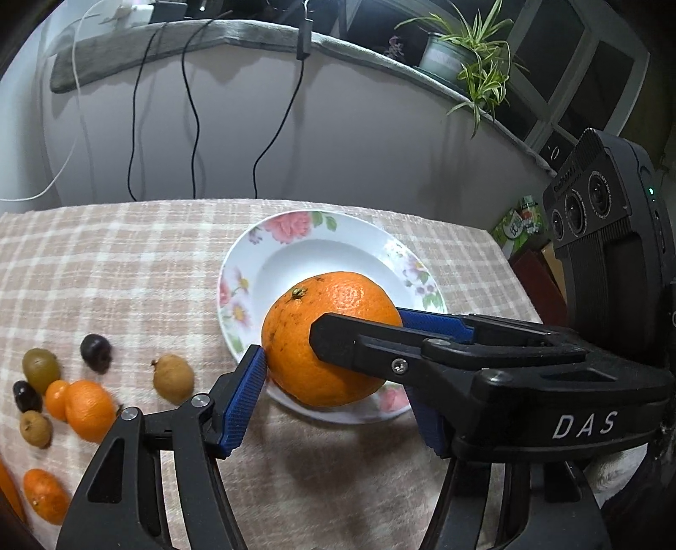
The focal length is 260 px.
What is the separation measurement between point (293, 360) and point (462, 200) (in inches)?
26.64

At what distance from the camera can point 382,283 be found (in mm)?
242

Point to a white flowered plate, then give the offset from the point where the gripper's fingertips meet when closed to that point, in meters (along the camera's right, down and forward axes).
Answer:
(321, 258), offset (-0.010, -0.056, 0.111)

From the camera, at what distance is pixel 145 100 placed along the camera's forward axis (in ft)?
0.796

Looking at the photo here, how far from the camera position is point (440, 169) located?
20.29 inches

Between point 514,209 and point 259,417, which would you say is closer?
point 259,417

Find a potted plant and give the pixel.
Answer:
[465, 51]

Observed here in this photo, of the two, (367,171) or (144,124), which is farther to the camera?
(367,171)

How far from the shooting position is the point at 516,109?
1.074 m

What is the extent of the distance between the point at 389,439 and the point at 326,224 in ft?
0.650

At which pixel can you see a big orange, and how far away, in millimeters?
(290, 342), 109 millimeters

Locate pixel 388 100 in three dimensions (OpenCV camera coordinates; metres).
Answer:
(0.094, -0.307, 0.358)

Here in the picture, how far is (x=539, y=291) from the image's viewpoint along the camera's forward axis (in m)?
0.621

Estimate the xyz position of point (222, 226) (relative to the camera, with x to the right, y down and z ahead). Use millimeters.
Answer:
(-111, -55, 240)

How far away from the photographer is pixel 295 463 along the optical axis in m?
0.144

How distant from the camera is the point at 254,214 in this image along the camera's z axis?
26.3 centimetres

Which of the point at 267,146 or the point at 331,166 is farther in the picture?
the point at 331,166

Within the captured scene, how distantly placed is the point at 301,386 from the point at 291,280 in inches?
5.03

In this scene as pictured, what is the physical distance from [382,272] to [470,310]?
0.457ft

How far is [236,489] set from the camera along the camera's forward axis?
0.391 ft
